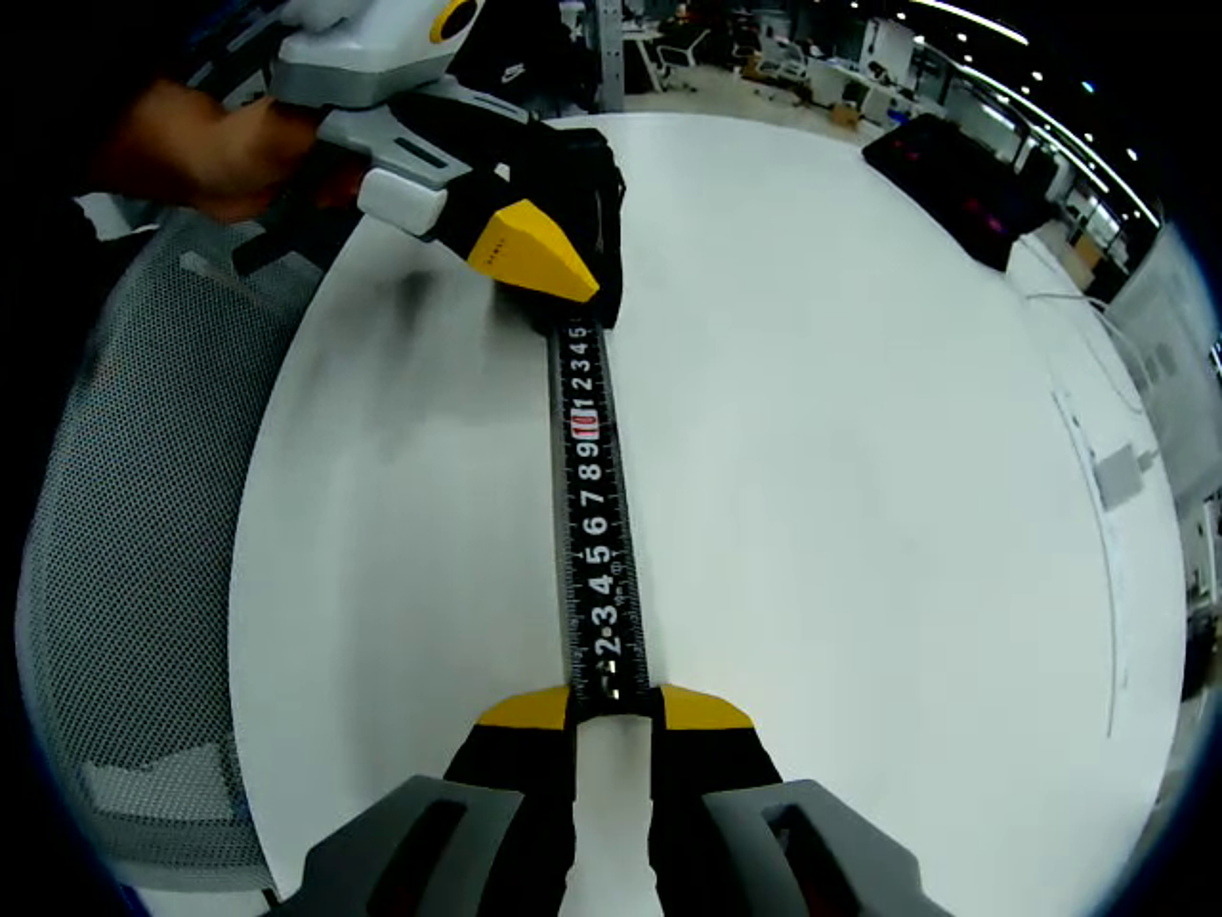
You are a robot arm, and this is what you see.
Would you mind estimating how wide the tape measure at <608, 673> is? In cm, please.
2 cm

